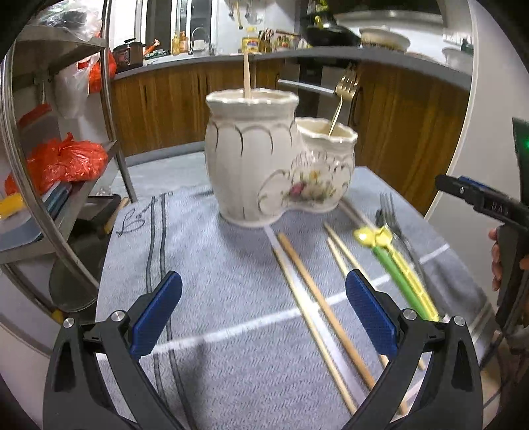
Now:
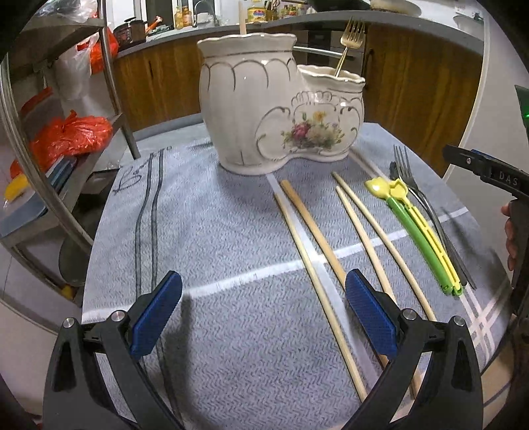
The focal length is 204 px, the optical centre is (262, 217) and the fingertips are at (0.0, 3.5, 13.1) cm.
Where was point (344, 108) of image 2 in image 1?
[337, 166]
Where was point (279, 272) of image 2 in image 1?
[280, 319]
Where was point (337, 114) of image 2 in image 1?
[330, 172]
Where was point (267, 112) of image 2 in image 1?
[270, 176]
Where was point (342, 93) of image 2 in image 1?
[336, 152]
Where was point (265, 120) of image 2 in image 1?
[268, 183]
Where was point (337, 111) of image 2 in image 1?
[331, 170]
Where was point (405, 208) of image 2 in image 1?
[389, 254]
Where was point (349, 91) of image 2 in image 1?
[343, 150]
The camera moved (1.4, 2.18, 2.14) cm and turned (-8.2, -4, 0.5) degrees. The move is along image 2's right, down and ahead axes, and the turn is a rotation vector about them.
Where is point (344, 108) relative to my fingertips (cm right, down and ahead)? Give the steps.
Same point in image 1: (337, 166)
Lens distortion: too large to triangulate
Depth by eye ~ 16.1 cm
Right of the camera ~ 7.8 cm
Down from the camera ~ -10.3 cm
From the fingertips = (right, down, depth) - fingertips = (7.8, -10.3, 16.1) - (0.0, 3.5, 13.1) = (7.8, -13.8, 3.0) cm
Between the fingers? no
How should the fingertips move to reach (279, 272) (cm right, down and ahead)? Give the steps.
Same point in image 1: (280, 319)
Lens distortion: too large to triangulate
Depth by eye ~ 13.3 cm
Right of the camera = (x - centre x) * depth / focal length = (279 - 262) * 13.3 / 204 = 1.1 cm
Down from the camera = (y - centre y) * depth / focal length = (272 - 217) * 13.3 / 204 = 3.6 cm
From the fingertips = (right, down, depth) - fingertips = (1.1, 3.6, 13.3) - (0.0, 3.5, 13.1) = (1.1, 0.1, 0.2) cm
Between the fingers? yes
